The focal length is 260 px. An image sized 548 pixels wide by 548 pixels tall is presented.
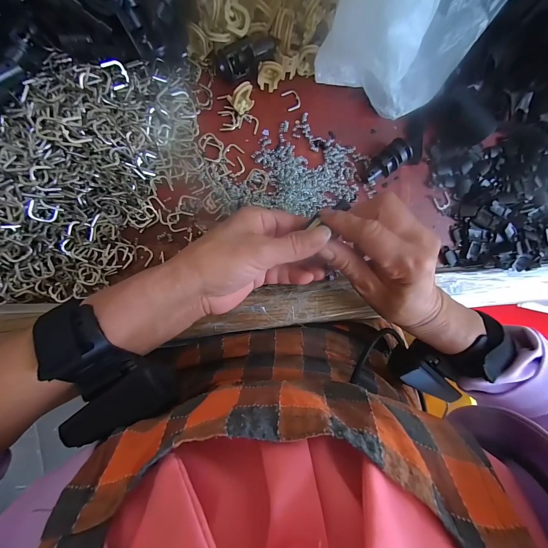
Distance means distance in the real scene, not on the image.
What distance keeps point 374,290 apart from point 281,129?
18.9 centimetres

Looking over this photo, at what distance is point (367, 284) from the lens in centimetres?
19.4

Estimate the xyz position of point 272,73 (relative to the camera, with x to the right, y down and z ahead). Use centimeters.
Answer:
(-0.2, -20.0, 26.4)

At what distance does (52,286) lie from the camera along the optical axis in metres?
0.242

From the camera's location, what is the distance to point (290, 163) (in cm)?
27.2

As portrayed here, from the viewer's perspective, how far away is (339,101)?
11.02 inches

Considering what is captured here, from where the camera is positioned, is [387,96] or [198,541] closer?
[198,541]

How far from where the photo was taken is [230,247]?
168 millimetres

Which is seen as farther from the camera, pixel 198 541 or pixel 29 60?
pixel 29 60

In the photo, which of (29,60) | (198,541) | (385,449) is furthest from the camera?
(29,60)

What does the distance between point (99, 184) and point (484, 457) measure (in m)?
0.327

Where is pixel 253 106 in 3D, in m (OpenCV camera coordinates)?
(-0.020, -0.169, 0.267)

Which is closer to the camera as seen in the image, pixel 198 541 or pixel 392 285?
pixel 198 541

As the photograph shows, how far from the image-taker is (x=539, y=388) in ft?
0.673

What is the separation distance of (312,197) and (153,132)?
163mm

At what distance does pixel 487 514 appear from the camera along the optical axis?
0.115m

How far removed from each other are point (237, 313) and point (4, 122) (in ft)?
0.768

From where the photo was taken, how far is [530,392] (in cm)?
20.7

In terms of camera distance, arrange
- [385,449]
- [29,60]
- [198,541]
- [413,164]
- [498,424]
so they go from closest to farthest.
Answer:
[198,541], [385,449], [498,424], [29,60], [413,164]

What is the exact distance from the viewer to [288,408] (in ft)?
0.423

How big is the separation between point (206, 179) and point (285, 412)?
0.732 ft

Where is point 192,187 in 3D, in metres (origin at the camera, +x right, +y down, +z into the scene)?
(-0.081, -0.086, 0.262)

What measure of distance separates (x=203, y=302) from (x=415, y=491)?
0.143 metres
